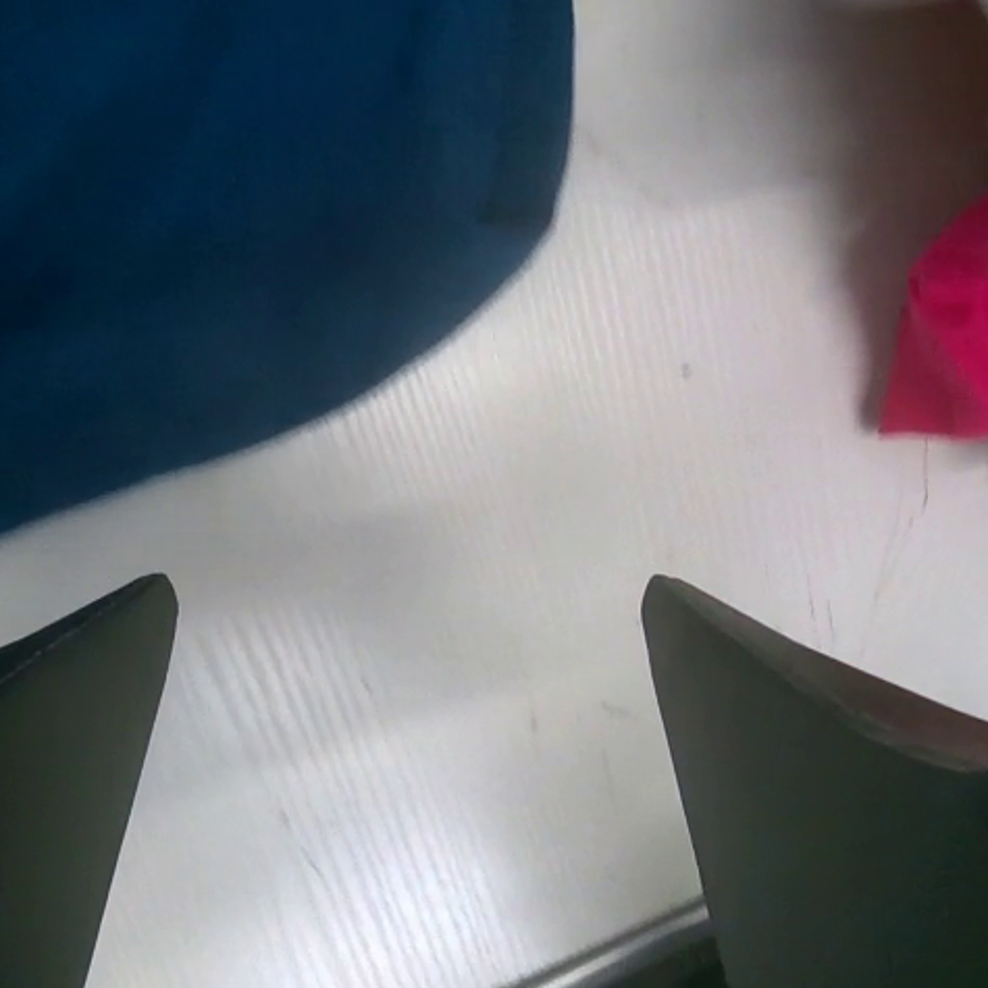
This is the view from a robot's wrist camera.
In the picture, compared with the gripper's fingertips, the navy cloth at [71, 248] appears higher.
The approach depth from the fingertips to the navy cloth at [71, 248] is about 10 centimeters.
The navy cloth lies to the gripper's left.
